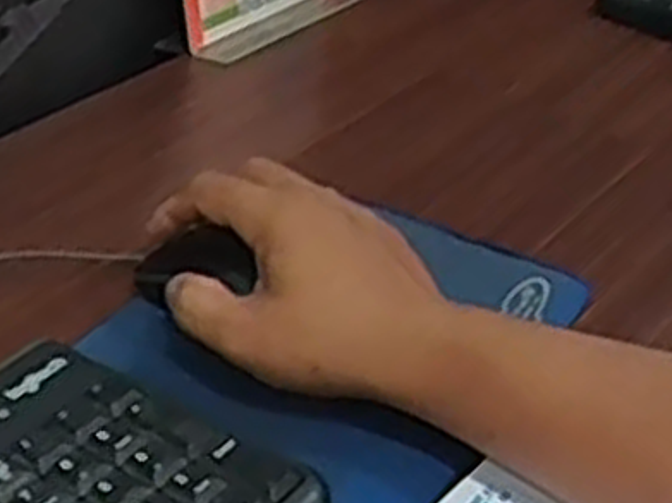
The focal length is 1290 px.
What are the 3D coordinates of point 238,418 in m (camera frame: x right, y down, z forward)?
(-0.040, 0.068, 0.530)

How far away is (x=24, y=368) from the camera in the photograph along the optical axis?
52.8 centimetres

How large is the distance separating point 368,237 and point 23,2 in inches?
12.43

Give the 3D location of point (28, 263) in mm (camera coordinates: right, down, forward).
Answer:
(-143, 6, 616)

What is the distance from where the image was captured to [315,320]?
0.51 meters

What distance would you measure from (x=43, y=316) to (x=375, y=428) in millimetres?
173

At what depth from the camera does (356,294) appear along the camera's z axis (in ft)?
1.68

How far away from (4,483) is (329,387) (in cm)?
12.6

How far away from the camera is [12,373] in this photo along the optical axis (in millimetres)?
523

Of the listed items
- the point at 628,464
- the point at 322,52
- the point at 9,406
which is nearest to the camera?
the point at 628,464

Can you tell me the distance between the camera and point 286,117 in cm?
83.8

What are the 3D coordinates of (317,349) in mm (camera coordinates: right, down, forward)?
(-7, 38, 507)

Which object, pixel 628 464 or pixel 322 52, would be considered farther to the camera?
pixel 322 52

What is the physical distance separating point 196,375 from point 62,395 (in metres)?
0.06

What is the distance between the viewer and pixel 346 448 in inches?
20.28

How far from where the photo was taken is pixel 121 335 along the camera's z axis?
578 millimetres

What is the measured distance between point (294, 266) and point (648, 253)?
24.6 centimetres

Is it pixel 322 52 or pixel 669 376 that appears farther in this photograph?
pixel 322 52

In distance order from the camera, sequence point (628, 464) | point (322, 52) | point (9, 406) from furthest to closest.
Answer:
point (322, 52) > point (9, 406) > point (628, 464)

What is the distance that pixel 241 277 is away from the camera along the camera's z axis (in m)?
0.55

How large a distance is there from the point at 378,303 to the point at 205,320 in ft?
0.24

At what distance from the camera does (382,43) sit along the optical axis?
87.2 cm
